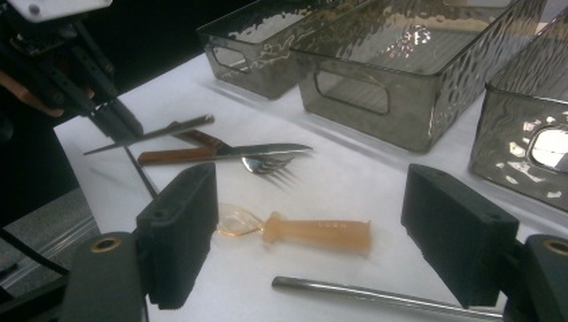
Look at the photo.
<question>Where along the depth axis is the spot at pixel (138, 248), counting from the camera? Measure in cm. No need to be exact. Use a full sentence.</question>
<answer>Looking through the camera, the spot at pixel (138, 248) is about 6 centimeters away.</answer>
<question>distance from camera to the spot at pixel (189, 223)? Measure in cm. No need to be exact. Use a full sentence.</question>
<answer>From the lens, the spot at pixel (189, 223) is about 7 centimeters away.</answer>
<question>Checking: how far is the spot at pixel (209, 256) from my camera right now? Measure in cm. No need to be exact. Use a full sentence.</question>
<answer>Looking through the camera, the spot at pixel (209, 256) is about 23 centimeters away.</answer>
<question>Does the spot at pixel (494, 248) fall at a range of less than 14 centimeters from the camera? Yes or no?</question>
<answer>yes</answer>
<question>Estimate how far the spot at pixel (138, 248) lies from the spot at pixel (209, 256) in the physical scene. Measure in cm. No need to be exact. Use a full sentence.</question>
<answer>Taking depth into account, the spot at pixel (209, 256) and the spot at pixel (138, 248) are 17 centimeters apart.</answer>
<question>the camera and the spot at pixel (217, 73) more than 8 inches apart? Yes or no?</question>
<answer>yes</answer>
